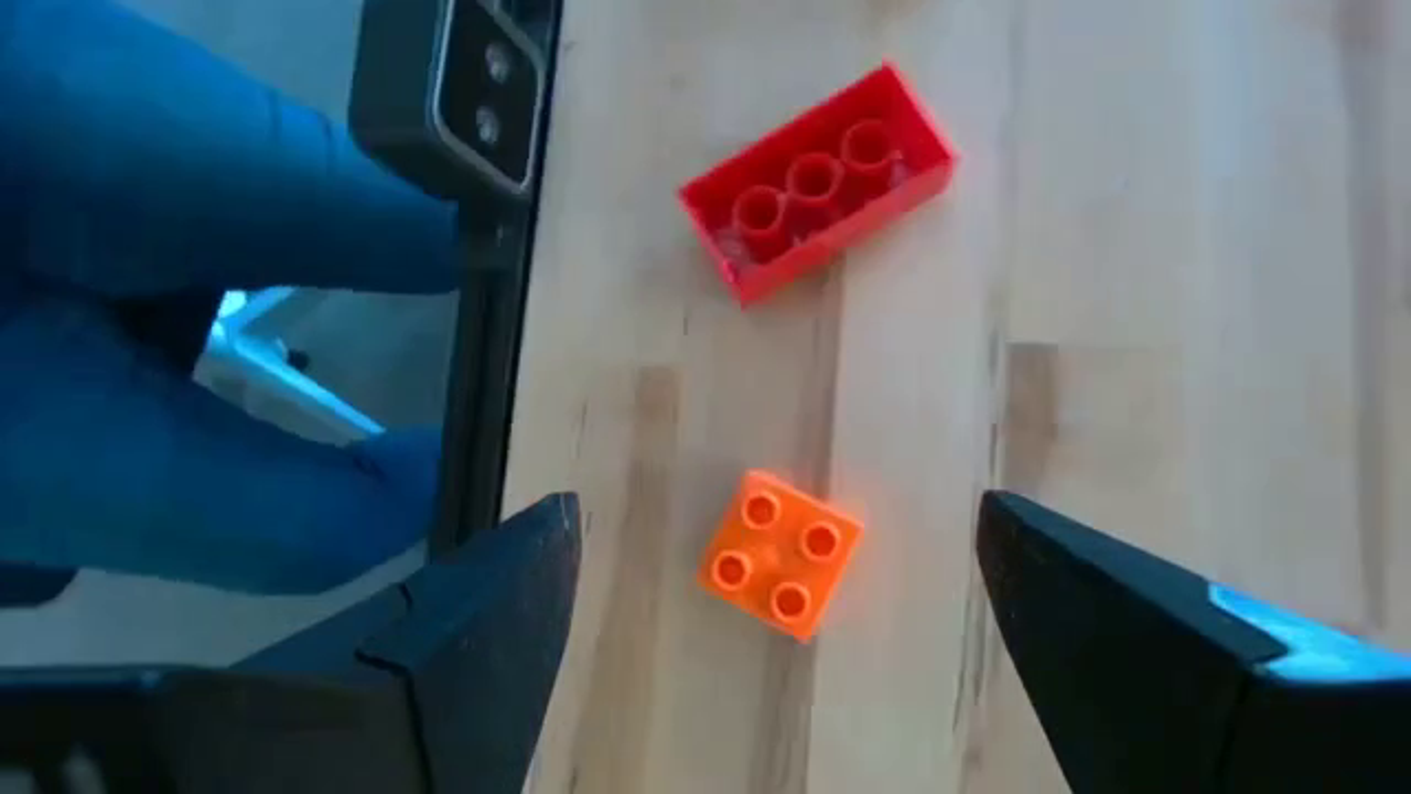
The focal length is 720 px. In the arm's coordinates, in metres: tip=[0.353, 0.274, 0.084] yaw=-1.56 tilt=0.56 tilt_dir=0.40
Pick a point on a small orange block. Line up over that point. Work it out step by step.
Small orange block: pixel (783, 554)
Spot straight below the gripper: (828, 516)
Gap right in the picture ≈ -0.011 m
Gap up in the picture ≈ -0.009 m
Picture right, in the arm's axes = (cos(yaw), sin(yaw)) = (cos(-1.56), sin(-1.56)) = (0.011, -1.000)
Picture up, in the arm's axes = (-sin(yaw), cos(yaw)) = (1.000, 0.011)
Move = gap right × picture right + gap up × picture up = -0.011 × (0.011, -1.000) + (-0.009) × (1.000, 0.011) = (-0.009, 0.011) m
New position = tip + move = (0.353, 0.274) + (-0.009, 0.011) = (0.344, 0.285) m
Distance to move = √((-0.009)² + 0.011²) = 0.014 m
Lined up before the move (within 0.02 m)? 0.014 < 0.02, so yes
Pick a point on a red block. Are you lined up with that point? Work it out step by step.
Red block: pixel (816, 177)
Spot straight below the gripper: (828, 516)
Gap right in the picture ≈ 0.000 m
Gap up in the picture ≈ 0.088 m
Picture right, in the arm's axes = (cos(yaw), sin(yaw)) = (cos(-1.56), sin(-1.56)) = (0.011, -1.000)
Picture up, in the arm's axes = (-sin(yaw), cos(yaw)) = (1.000, 0.011)
Move = gap right × picture right + gap up × picture up = 0.000 × (0.011, -1.000) + 0.088 × (1.000, 0.011) = (0.088, 0.001) m
New position = tip + move = (0.353, 0.274) + (0.088, 0.001) = (0.441, 0.275) m
Distance to move = √(0.088² + 0.001²) = 0.088 m
Lined up (within 0.02 m)? 0.088 ≥ 0.02, so no
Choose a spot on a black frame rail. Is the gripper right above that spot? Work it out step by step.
Black frame rail: pixel (497, 331)
Spot straight below the gripper: (828, 516)
Gap right in the picture ≈ -0.098 m
Gap up in the picture ≈ 0.055 m
Picture right, in the arm's axes = (cos(yaw), sin(yaw)) = (cos(-1.56), sin(-1.56)) = (0.011, -1.000)
Picture up, in the arm's axes = (-sin(yaw), cos(yaw)) = (1.000, 0.011)
Move = gap right × picture right + gap up × picture up = -0.098 × (0.011, -1.000) + 0.055 × (1.000, 0.011) = (0.054, 0.099) m
New position = tip + move = (0.353, 0.274) + (0.054, 0.099) = (0.407, 0.373) m
Distance to move = √(0.054² + 0.099²) = 0.113 m
Lined up (within 0.02 m)? 0.113 ≥ 0.02, so no
